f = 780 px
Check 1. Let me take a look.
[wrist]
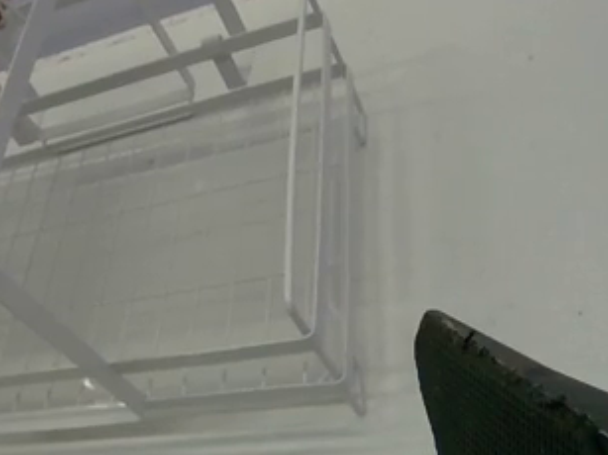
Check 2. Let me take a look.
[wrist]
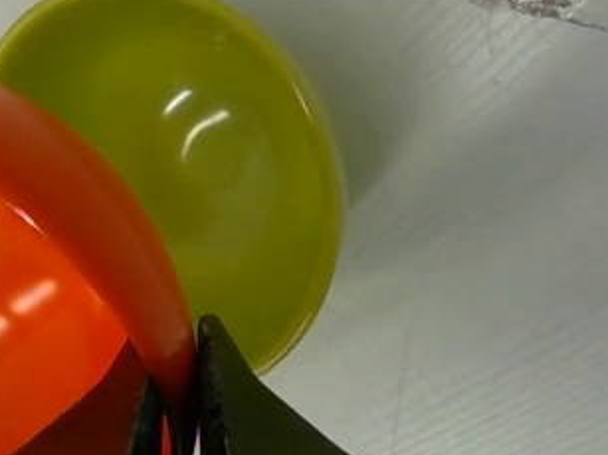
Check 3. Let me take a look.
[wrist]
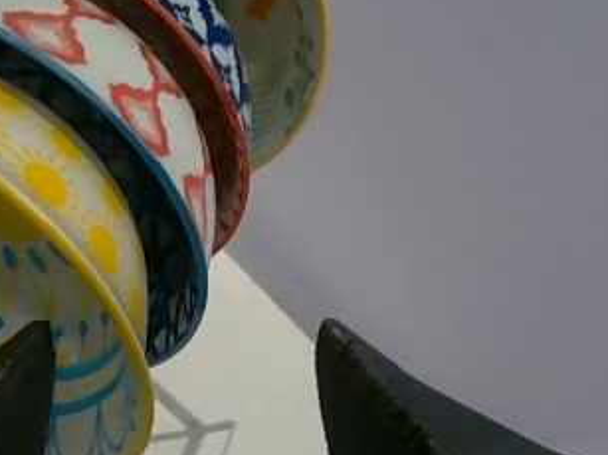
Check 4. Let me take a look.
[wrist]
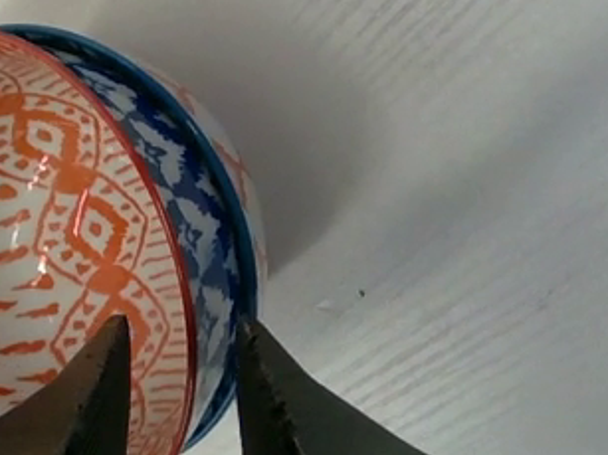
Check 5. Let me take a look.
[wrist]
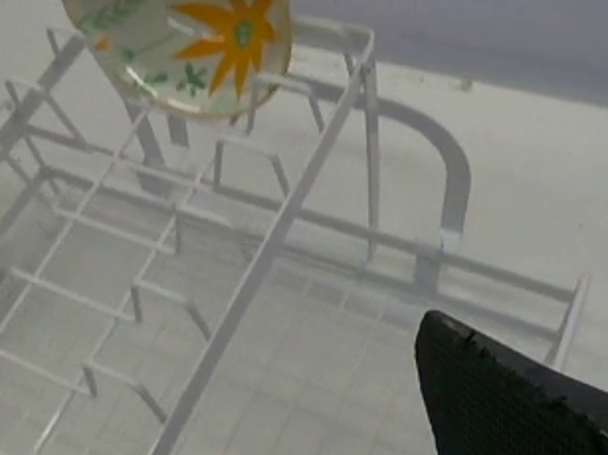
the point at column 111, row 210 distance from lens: 25 inches
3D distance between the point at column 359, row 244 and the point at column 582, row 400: 19 inches
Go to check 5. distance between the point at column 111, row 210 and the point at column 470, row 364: 21 inches
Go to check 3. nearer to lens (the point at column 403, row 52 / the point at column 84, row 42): the point at column 84, row 42
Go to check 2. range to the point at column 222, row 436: 3 inches
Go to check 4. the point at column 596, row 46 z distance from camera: 8 inches
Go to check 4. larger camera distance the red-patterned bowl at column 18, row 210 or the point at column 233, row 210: the red-patterned bowl at column 18, row 210
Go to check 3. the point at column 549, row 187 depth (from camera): 23 inches
